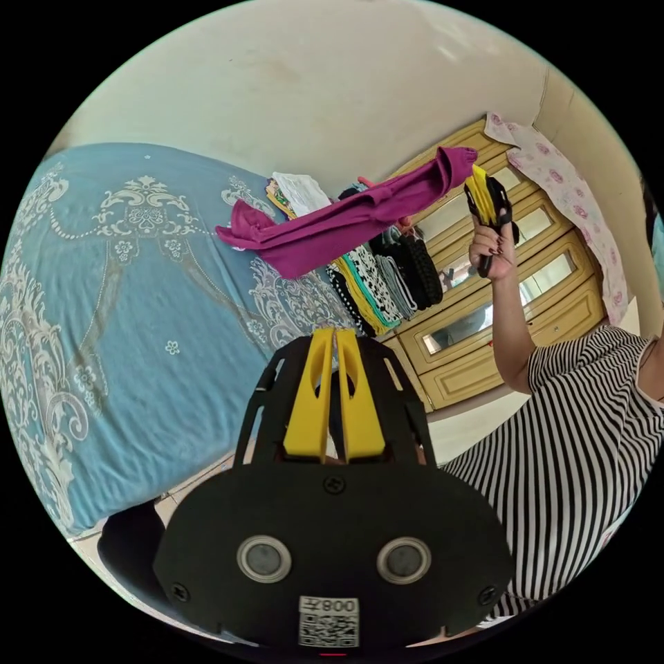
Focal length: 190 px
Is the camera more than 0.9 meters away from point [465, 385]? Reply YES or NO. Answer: YES
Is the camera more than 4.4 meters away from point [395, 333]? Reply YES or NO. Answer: NO
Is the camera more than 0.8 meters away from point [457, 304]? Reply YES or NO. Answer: YES
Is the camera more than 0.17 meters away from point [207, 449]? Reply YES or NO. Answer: YES
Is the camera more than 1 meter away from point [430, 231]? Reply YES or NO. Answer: YES
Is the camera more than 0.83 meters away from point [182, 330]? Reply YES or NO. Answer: NO
